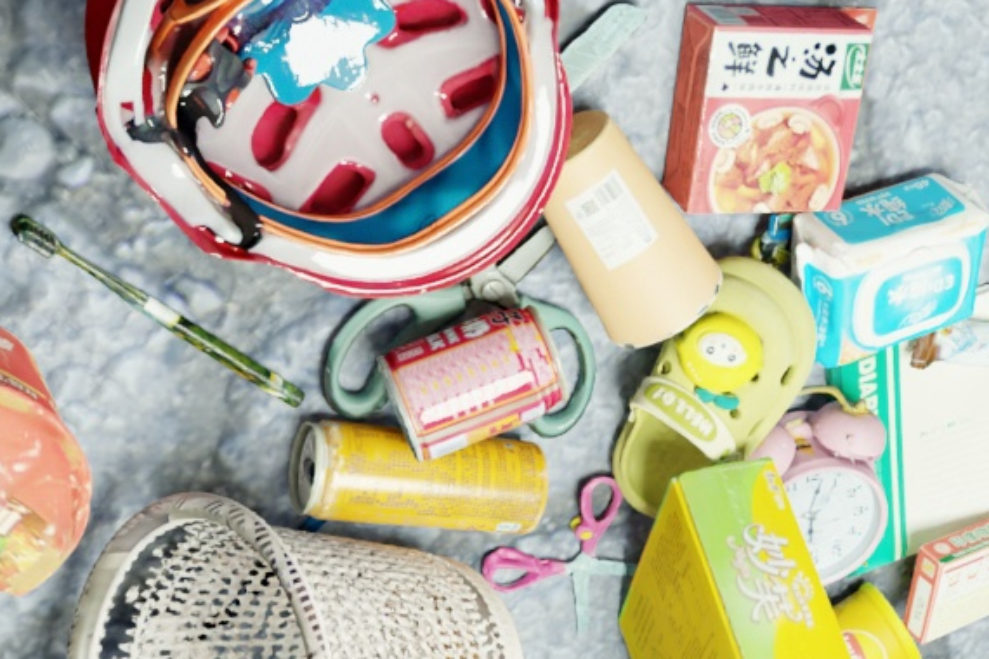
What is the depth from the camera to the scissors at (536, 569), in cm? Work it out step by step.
Edge pixels: (491, 584), (620, 490)
Physical size across the view ≈ 10.6 cm
Size in the image = sqrt((620 - 491)^2 + (584 - 490)^2) = 160 px
Focal length ≈ 1590 px
Distance from the camera = focal length * physical size / size in the image = 1590 * 10.6 / 160 = 105.3 cm
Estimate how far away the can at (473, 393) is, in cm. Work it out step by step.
Edge pixels: (396, 410), (555, 350)
Physical size across the view ≈ 9.7 cm
Size in the image = sqrt((555 - 396)^2 + (410 - 350)^2) = 170 px
Distance from the camera = focal length * physical size / size in the image = 1590 * 9.7 / 170 = 90.7 cm
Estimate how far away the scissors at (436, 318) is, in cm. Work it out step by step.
Edge pixels: (320, 359), (596, 359)
Physical size across the view ≈ 16.3 cm
Size in the image = 596 - 320 = 276 px
Distance from the camera = focal length * physical size / size in the image = 1590 * 16.3 / 276 = 93.9 cm
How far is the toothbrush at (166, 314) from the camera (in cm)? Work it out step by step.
Edge pixels: (10, 220), (301, 404)
Physical size across the view ≈ 18.6 cm
Size in the image = sqrt((301 - 10)^2 + (404 - 220)^2) = 344 px
Distance from the camera = focal length * physical size / size in the image = 1590 * 18.6 / 344 = 86.0 cm
